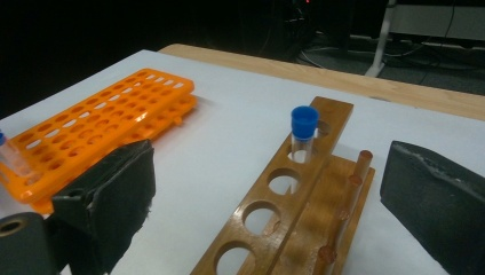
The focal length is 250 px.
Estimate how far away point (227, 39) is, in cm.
166.0
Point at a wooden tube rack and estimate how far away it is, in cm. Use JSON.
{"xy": [300, 245], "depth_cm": 20.2}
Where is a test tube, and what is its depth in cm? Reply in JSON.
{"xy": [303, 112], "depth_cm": 15.4}
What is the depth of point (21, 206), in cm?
28.8
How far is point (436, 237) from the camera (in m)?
0.07
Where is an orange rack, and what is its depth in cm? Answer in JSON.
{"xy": [124, 116], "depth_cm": 31.9}
